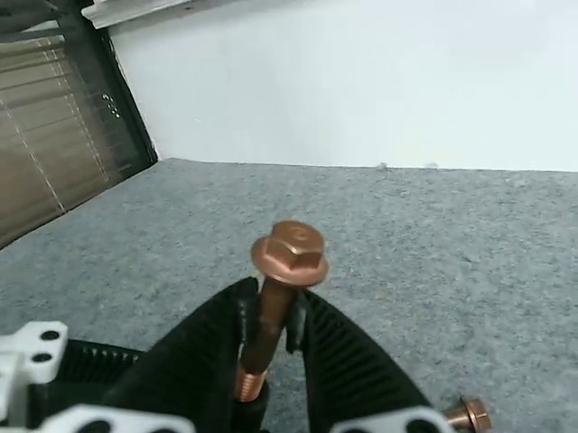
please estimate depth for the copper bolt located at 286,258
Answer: 106 mm
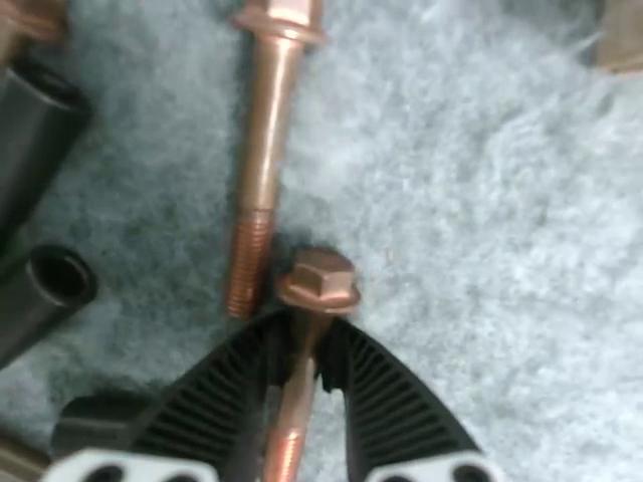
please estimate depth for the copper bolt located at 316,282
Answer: 97 mm
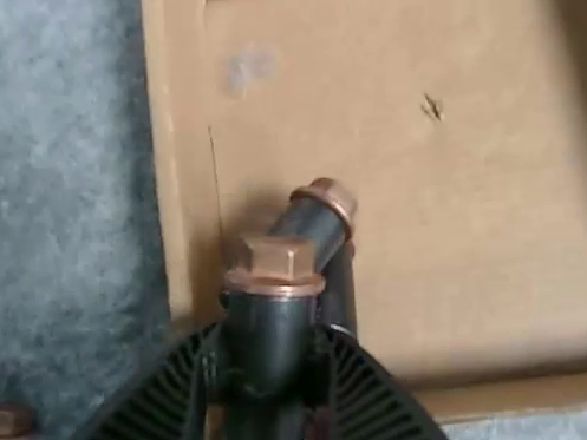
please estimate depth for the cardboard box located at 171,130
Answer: 151 mm
